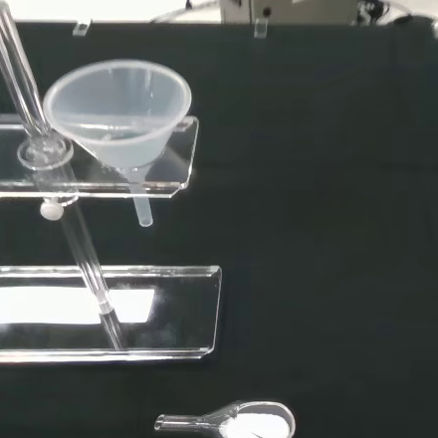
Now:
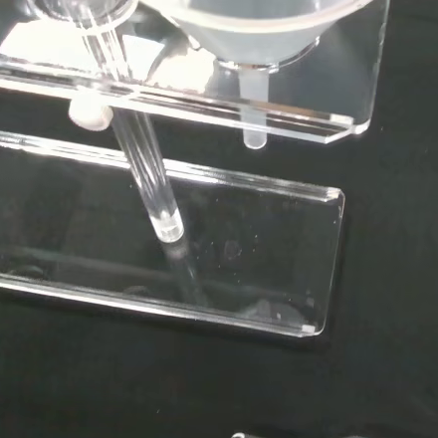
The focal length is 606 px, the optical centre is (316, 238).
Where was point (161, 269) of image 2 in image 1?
[100, 331]
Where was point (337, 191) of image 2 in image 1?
[217, 267]
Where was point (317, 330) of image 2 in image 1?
[209, 349]
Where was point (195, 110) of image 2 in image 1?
[105, 191]
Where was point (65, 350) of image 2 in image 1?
[38, 390]
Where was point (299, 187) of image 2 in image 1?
[190, 270]
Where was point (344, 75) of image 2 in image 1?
[176, 166]
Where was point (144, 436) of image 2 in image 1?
[97, 431]
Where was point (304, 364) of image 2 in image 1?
[202, 372]
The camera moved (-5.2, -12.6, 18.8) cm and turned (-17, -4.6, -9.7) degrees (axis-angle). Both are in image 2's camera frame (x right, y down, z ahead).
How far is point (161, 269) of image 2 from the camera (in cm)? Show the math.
In image 1: (100, 331)
Lens distortion: small
Without the rotation = (100, 331) rotated by (17, 4.6, 9.7) degrees = (155, 117)
Shift in y = 117 - 269 = -152 px
Pixels from centre = 117 - 238 = -121 px
Depth = (focal length * move down - pixels from centre * move ahead) / shift = (606 * (-12.6) - (-121) * 18.8) / (-152) = (-7635.6 - (-2274.8)) / (-152) = -5360.8 / (-152) = 35.3 cm
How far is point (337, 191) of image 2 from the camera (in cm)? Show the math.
In image 1: (217, 267)
Lens distortion: small
Without the rotation = (217, 267) rotated by (17, 4.6, 9.7) degrees = (276, 72)
Shift in y = 72 - 191 = -119 px
Pixels from centre = 72 - 238 = -166 px
Depth = (focal length * move down - pixels from centre * move ahead) / shift = (606 * (-12.6) - (-166) * 18.8) / (-119) = (-7635.6 - (-3120.8)) / (-119) = -4514.8 / (-119) = 37.9 cm
